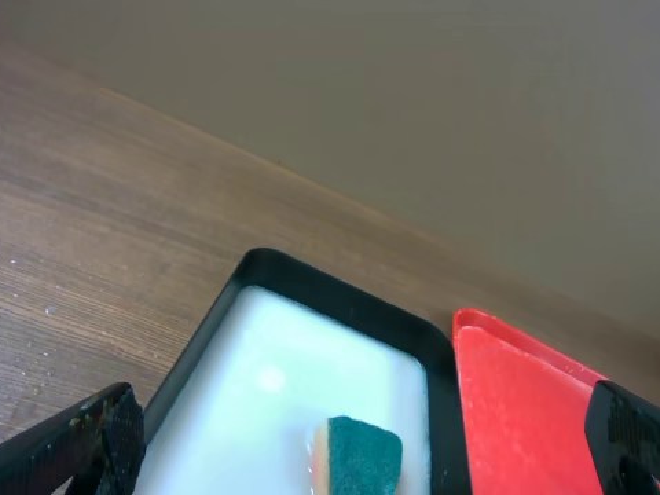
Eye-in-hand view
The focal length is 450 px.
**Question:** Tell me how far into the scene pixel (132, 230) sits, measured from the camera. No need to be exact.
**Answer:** 37 centimeters

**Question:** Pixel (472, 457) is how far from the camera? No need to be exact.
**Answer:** 33 centimeters

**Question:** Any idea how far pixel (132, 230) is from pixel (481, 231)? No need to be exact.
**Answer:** 46 centimeters

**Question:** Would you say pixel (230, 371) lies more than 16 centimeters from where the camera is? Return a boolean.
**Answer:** true

